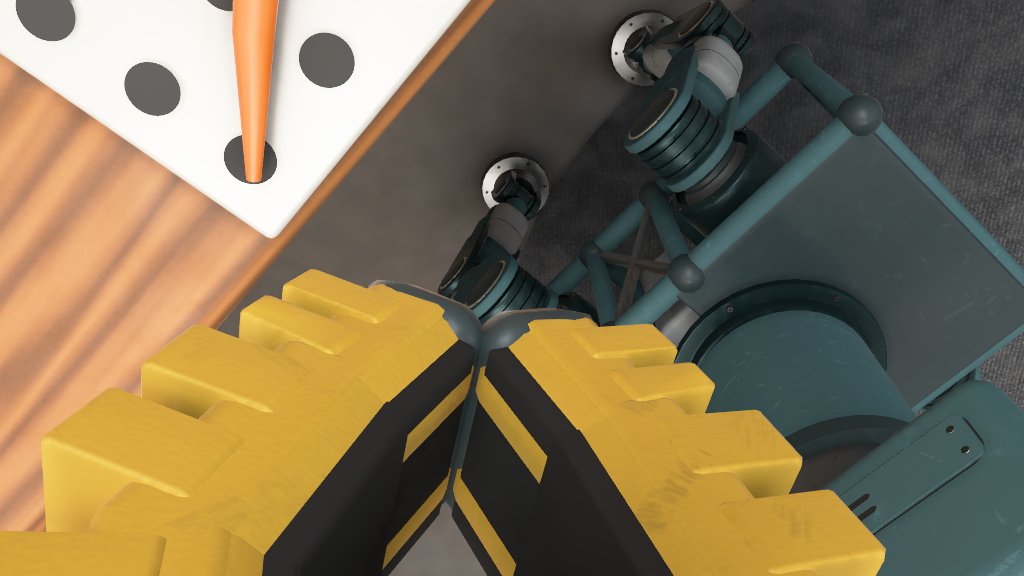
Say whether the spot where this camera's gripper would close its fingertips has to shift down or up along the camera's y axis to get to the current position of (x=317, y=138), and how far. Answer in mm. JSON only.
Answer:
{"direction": "up", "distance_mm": 81}

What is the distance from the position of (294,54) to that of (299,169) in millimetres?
49

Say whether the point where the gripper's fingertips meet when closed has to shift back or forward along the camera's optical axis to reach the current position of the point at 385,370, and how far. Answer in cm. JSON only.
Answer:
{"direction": "back", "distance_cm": 1.9}

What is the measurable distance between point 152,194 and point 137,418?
13.19 inches

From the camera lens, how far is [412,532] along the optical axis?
11.3 cm

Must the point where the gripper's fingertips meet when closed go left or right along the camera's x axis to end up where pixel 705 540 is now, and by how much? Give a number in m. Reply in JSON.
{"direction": "right", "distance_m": 0.025}

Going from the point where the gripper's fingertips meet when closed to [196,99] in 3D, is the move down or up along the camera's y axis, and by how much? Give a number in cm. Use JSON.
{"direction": "up", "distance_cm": 9.6}

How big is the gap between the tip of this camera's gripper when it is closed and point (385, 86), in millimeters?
265

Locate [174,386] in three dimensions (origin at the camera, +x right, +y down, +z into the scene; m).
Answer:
(-0.034, 0.010, 0.088)

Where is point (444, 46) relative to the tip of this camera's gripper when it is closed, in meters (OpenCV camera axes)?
(-0.021, -0.119, 0.248)

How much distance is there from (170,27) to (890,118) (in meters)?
1.094

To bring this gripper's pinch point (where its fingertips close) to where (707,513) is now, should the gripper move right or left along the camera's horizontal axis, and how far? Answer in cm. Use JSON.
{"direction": "right", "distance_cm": 2.6}

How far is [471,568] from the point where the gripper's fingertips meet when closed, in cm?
157.2

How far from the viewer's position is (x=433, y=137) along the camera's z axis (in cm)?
121.2

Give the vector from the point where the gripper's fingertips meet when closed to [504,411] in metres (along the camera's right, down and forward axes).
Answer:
(0.006, -0.004, -0.010)

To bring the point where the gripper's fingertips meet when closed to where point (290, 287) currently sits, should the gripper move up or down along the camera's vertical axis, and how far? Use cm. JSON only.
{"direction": "up", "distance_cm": 1.9}

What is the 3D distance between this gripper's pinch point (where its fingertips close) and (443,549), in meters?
1.539

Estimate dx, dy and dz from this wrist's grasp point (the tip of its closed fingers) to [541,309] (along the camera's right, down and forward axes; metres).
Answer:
(0.010, -0.016, 0.000)

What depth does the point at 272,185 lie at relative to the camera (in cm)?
37.7

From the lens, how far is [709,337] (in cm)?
77.7
